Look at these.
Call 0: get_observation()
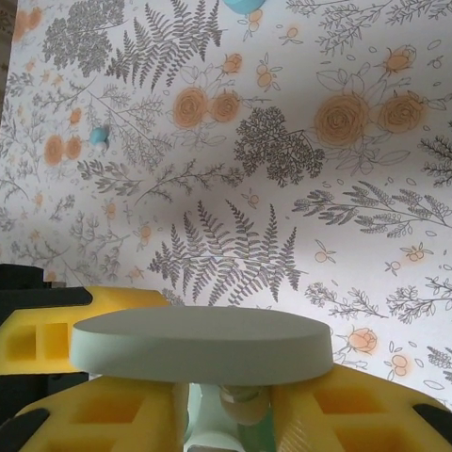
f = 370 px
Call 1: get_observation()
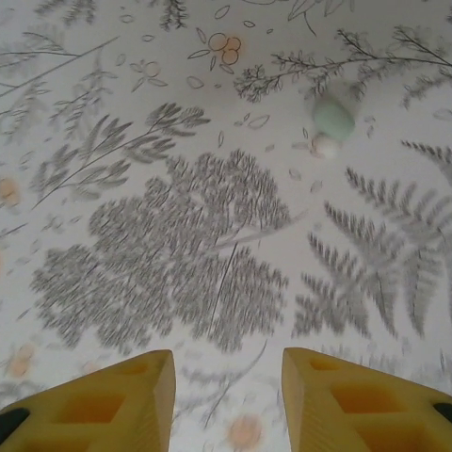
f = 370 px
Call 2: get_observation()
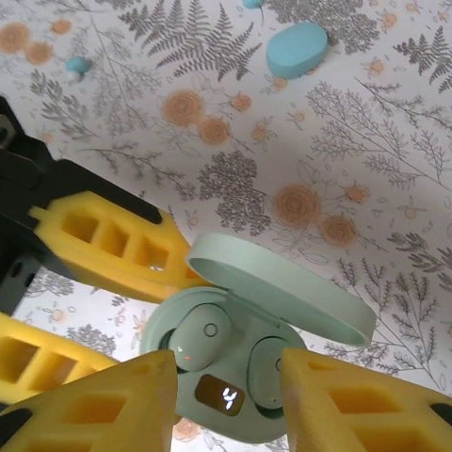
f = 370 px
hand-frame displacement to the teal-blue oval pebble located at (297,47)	right 2.7 in, up 3.1 in, forward 12.2 in
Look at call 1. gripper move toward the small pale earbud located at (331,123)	right 2.1 in, up 1.6 in, forward 4.5 in
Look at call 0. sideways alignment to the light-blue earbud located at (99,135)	left 5.4 in
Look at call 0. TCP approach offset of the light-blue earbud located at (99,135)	13.5 in
